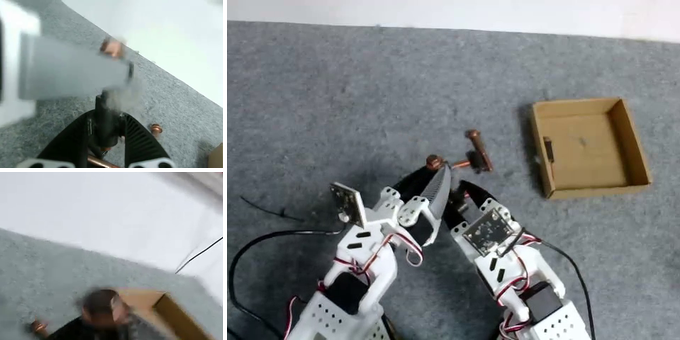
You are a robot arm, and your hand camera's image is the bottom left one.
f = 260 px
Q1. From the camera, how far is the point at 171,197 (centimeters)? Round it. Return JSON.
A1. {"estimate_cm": 60}

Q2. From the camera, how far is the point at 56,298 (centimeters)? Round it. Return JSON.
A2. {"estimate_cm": 33}

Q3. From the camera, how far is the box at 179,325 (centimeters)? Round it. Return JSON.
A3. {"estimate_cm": 42}

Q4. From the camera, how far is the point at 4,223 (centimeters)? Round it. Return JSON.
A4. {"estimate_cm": 43}

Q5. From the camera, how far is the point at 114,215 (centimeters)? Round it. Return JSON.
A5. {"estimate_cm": 56}

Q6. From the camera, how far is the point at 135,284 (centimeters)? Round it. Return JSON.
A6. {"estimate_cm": 49}

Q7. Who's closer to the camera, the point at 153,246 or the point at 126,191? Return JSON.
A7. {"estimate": "point at 126,191"}

